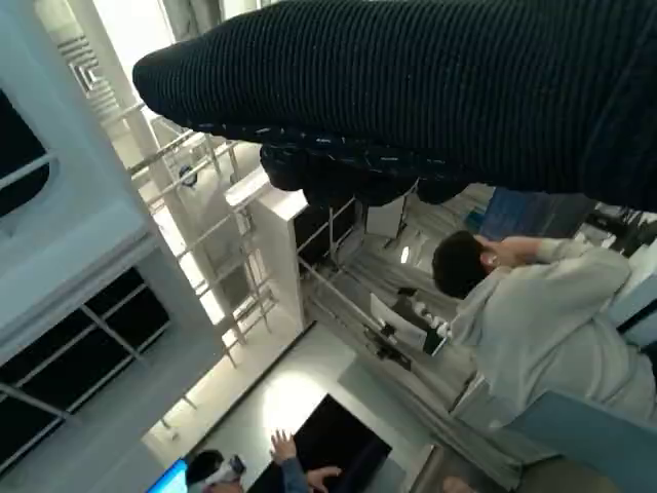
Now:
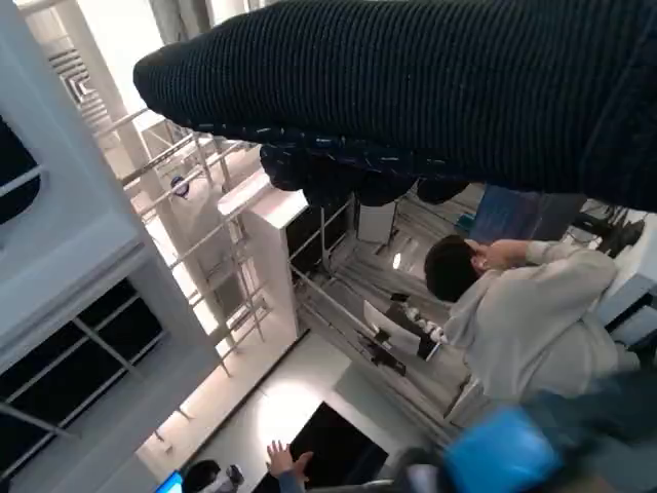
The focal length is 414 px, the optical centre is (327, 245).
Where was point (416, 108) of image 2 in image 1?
on the gripper
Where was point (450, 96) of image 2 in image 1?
on the gripper
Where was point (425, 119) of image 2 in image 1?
on the gripper
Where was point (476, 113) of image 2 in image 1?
on the gripper
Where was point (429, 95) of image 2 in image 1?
on the gripper
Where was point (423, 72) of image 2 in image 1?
on the gripper
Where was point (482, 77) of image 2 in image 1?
on the gripper
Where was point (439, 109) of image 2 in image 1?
on the gripper
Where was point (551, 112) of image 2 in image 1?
on the gripper
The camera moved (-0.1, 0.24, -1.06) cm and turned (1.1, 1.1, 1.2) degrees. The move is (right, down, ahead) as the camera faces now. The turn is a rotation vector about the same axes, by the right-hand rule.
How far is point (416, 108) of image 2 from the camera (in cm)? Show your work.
In image 1: it moves with the camera, so can't triangulate
Depth by eye ≈ 6.3 cm
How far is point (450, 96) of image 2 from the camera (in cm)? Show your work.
In image 1: it moves with the camera, so can't triangulate
Depth by eye ≈ 6.0 cm
